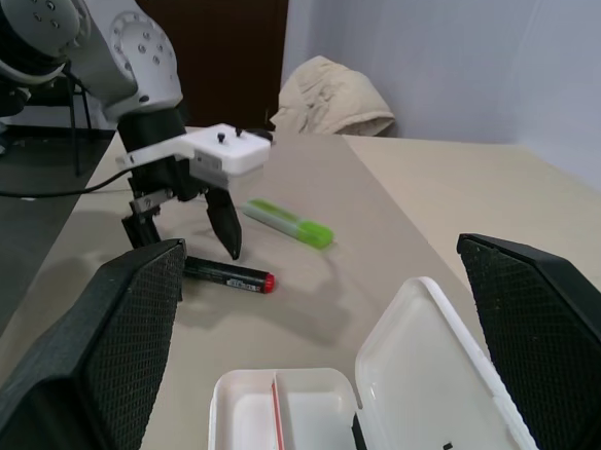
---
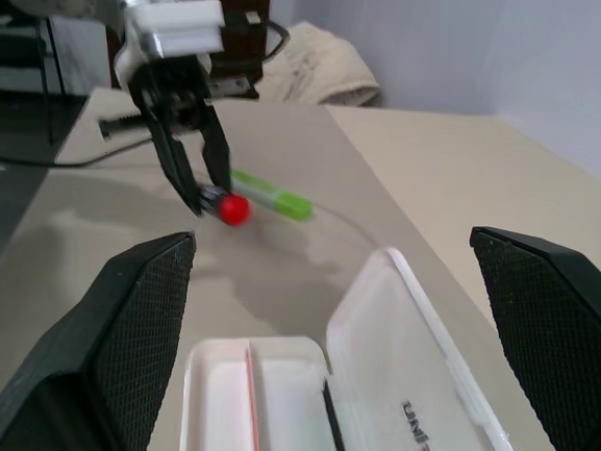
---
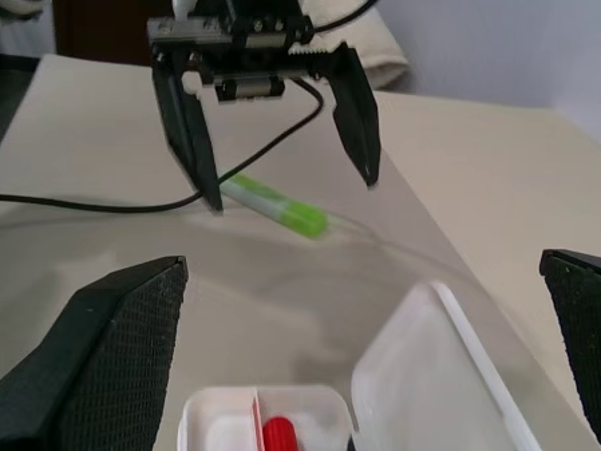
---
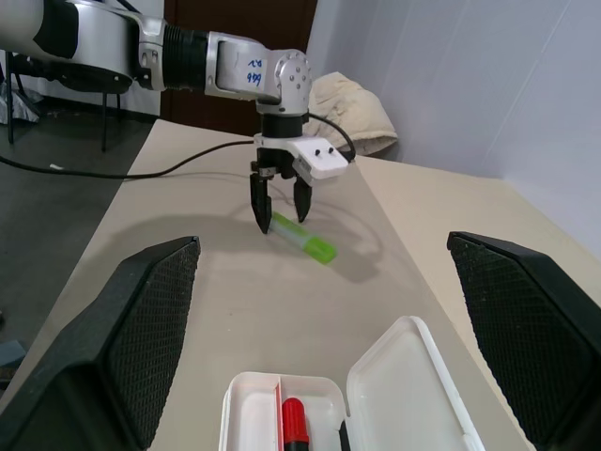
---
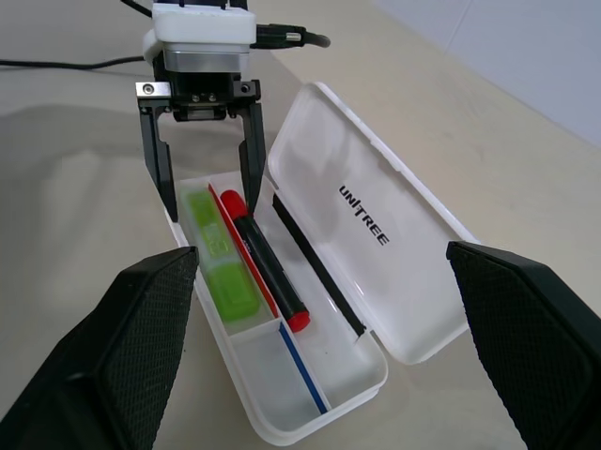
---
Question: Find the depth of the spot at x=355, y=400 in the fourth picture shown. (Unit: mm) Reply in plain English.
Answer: The photo places the spot at x=355, y=400 in the fourth picture shown at a depth of 279 mm.

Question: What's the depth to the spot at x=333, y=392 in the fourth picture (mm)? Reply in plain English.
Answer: The spot at x=333, y=392 in the fourth picture has a depth from the camera of 299 mm.

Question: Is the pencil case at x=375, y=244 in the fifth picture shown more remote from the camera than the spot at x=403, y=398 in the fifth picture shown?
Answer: yep

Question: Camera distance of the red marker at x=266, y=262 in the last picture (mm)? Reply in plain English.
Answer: The range from the camera to the red marker at x=266, y=262 in the last picture is 264 mm.

